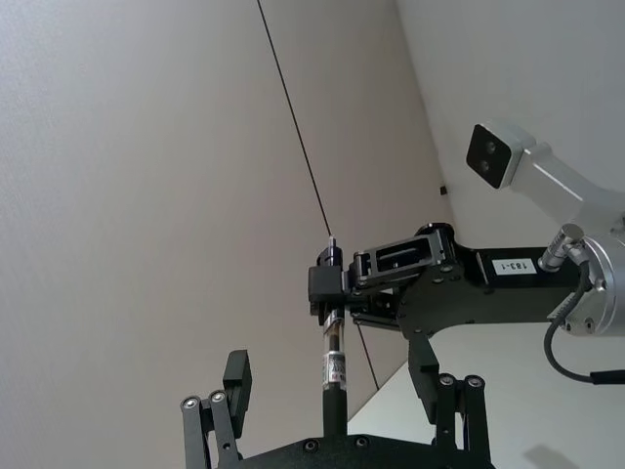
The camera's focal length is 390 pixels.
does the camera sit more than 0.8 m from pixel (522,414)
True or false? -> false
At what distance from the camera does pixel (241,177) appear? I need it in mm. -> 497 mm
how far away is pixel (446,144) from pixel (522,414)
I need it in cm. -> 51.3 cm
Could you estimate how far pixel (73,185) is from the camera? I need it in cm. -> 37.1 cm
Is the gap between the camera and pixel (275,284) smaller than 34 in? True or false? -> true
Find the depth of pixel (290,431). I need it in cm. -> 50.8 cm
